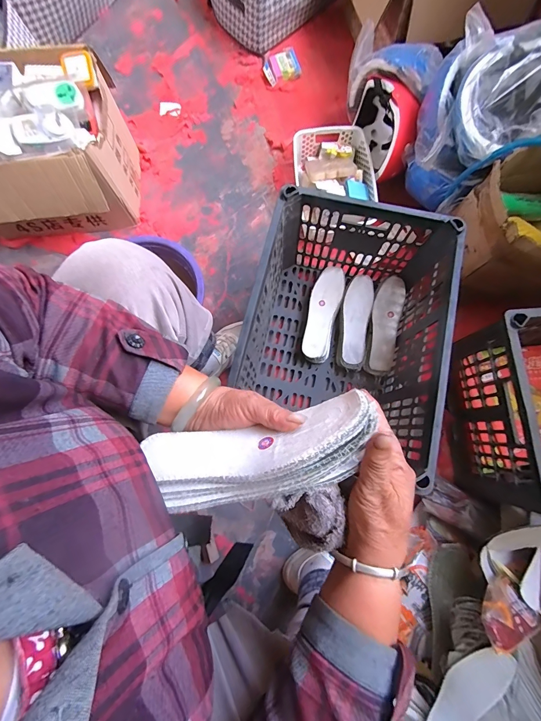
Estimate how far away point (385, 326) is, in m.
0.76
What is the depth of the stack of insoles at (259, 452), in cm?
29.1
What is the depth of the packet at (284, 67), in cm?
100.4
